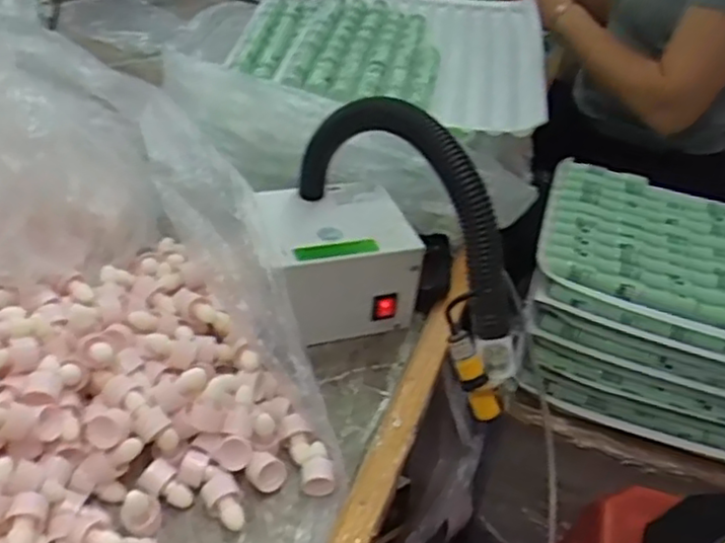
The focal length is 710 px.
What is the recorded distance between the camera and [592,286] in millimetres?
822

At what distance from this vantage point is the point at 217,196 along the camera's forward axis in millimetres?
588

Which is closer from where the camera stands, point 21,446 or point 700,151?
point 21,446

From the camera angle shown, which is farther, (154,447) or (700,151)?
(700,151)

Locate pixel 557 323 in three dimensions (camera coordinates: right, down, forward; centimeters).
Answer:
(23.2, 6.2, 84.8)

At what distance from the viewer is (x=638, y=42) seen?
1246mm

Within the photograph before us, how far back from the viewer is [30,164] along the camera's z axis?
0.507 metres

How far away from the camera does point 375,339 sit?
716mm

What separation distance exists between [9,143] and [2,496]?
237 millimetres

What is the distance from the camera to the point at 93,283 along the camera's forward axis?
0.643 metres

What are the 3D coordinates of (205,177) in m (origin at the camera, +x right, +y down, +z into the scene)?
(-0.130, -0.078, 0.589)

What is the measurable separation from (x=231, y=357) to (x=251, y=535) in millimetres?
159

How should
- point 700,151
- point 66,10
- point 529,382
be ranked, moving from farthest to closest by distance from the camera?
point 66,10, point 700,151, point 529,382

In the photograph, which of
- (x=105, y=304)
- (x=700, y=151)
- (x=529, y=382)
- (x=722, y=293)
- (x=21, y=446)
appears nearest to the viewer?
(x=21, y=446)

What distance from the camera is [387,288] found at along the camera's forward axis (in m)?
0.686

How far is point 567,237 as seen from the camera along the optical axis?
880 millimetres

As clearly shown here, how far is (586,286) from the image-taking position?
0.823 meters

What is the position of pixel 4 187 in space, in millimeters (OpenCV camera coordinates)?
(-259, -60, 514)

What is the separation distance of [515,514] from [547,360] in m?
0.277

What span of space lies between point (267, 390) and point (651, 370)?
0.481 m

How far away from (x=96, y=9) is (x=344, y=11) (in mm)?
647

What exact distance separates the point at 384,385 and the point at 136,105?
13.43 inches

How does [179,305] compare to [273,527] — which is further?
[179,305]
